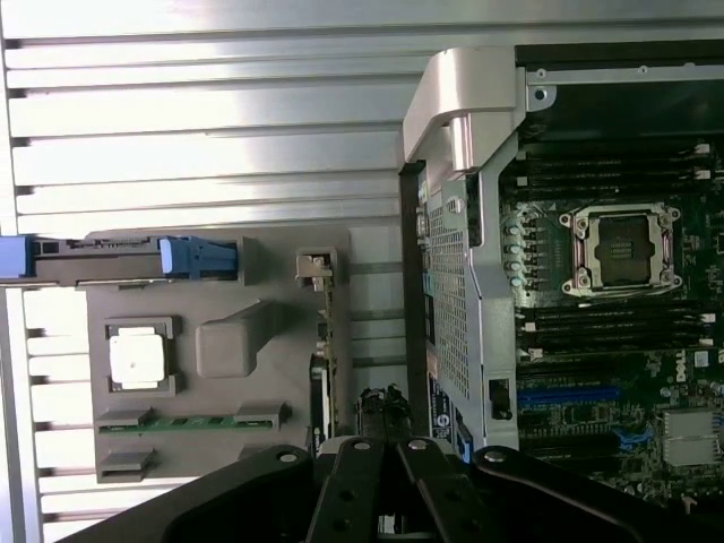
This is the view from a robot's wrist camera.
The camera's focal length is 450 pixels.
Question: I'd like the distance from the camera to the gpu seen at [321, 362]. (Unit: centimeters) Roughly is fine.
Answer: Somewhere near 31 cm.

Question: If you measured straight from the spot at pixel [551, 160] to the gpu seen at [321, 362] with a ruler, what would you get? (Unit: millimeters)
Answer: Estimated: 242 mm.

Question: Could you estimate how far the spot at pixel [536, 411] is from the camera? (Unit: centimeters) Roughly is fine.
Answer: 37 cm or so.

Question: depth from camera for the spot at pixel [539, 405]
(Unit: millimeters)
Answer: About 367 mm.

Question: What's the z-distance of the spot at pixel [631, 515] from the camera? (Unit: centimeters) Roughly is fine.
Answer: Close to 8 cm.

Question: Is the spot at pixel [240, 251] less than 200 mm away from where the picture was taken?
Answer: nope

